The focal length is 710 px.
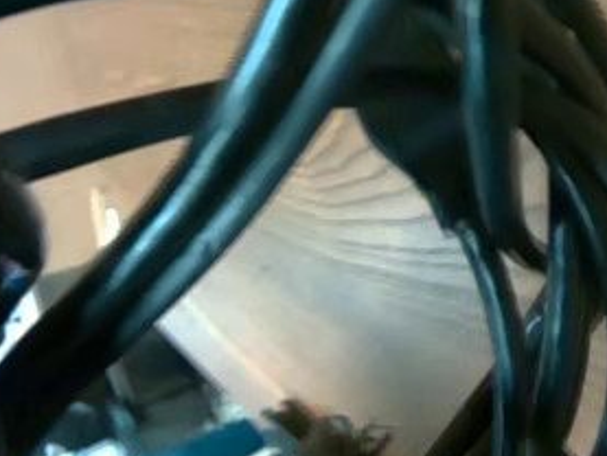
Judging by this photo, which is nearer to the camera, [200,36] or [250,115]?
[250,115]

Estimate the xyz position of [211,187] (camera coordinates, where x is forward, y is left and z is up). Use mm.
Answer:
(75, 9, 4)

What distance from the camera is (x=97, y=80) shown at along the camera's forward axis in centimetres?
69.2

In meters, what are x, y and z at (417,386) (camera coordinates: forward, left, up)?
(0.324, -0.052, -0.073)

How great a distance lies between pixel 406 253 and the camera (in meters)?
0.299

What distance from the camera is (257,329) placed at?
501mm

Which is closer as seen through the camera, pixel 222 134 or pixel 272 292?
pixel 222 134

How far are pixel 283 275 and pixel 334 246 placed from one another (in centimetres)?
7.8

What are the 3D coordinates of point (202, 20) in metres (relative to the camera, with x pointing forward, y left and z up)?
(0.429, 0.057, 0.121)

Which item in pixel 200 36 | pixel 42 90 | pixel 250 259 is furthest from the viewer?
pixel 42 90

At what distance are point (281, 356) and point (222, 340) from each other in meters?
0.119

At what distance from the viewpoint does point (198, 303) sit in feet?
2.010

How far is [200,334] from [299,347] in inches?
8.41

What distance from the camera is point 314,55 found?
7.1cm

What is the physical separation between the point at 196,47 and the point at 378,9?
395 millimetres

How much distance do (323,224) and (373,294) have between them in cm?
4.8

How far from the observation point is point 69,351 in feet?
0.266

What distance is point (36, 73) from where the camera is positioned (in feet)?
2.579

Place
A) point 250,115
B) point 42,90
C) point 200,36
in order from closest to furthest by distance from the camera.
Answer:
point 250,115, point 200,36, point 42,90

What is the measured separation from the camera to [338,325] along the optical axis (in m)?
0.382

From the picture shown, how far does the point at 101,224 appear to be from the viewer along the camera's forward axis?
836 millimetres

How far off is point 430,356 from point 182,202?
0.247 meters
